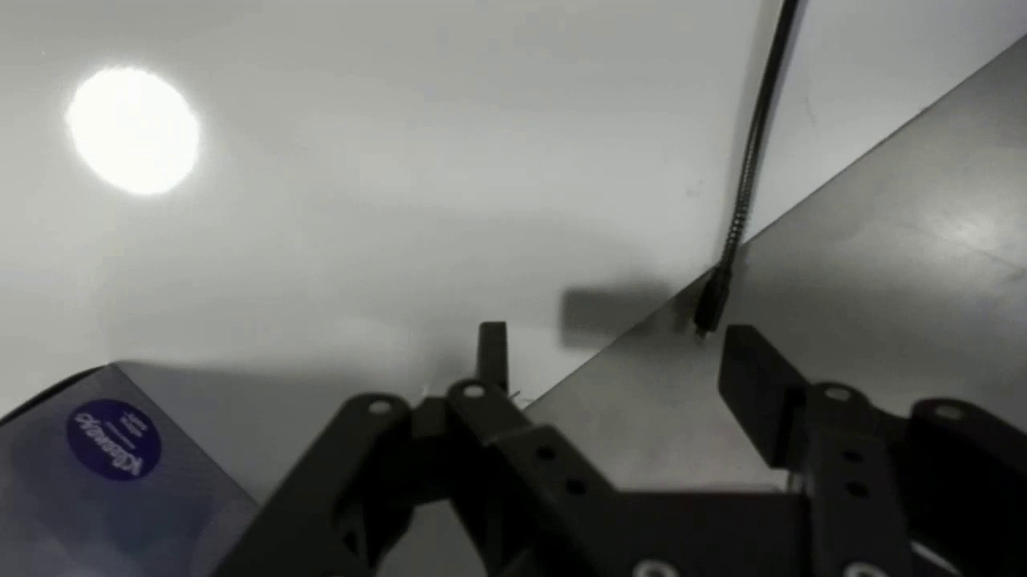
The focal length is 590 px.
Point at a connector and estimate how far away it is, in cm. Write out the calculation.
Position in the image: (711, 305)
Edges: (699, 335), (725, 268)
Size in the image = sqrt((725 - 699)**2 + (335 - 268)**2) = 72 px
Physical size ~ 2.3 cm
Depth = focal length * physical size / size in the image = 590 * 2.3 / 72 = 18.8 cm
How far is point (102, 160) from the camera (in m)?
0.19
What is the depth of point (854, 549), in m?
0.07
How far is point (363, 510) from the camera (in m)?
0.09
